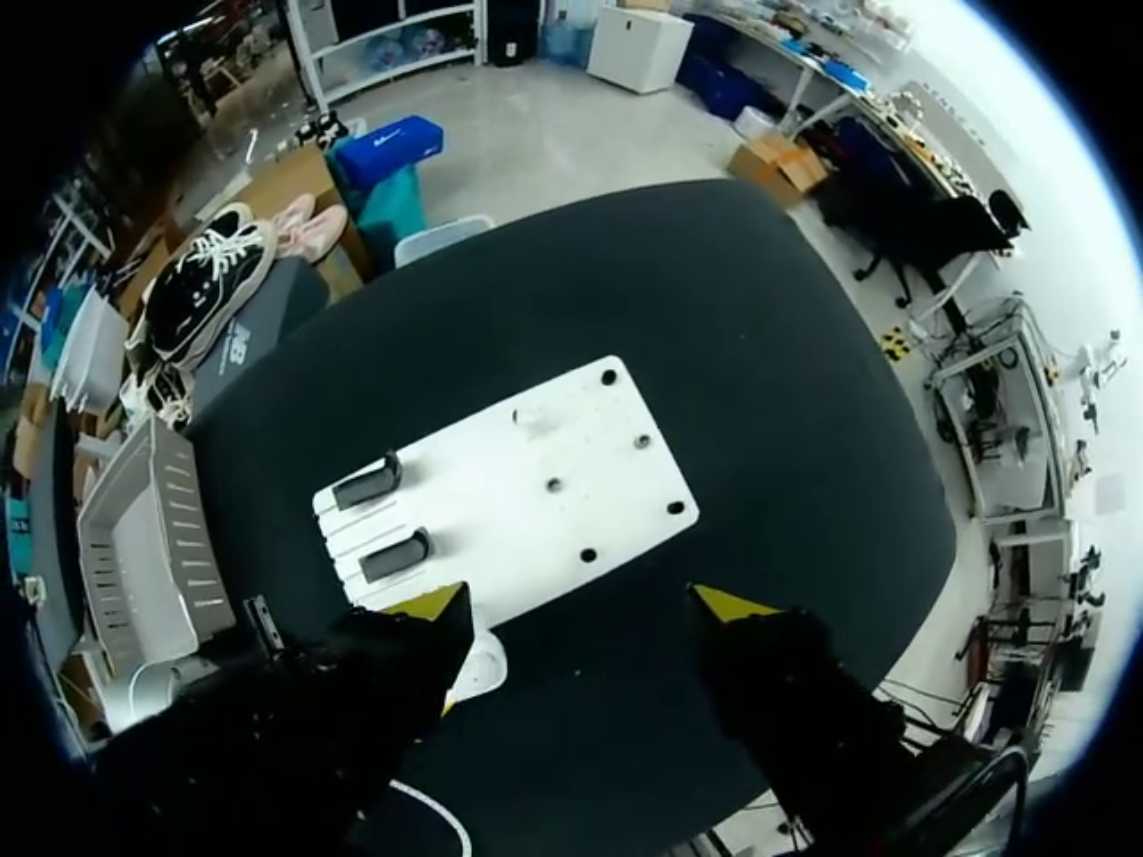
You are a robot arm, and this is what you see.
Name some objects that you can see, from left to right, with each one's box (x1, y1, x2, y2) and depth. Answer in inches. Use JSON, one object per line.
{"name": "pink shoe", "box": [277, 205, 348, 264], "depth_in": 21.0}
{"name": "white rectangular board", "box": [314, 357, 698, 627], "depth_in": 11.4}
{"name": "cardboard box", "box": [729, 134, 829, 211], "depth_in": 49.5}

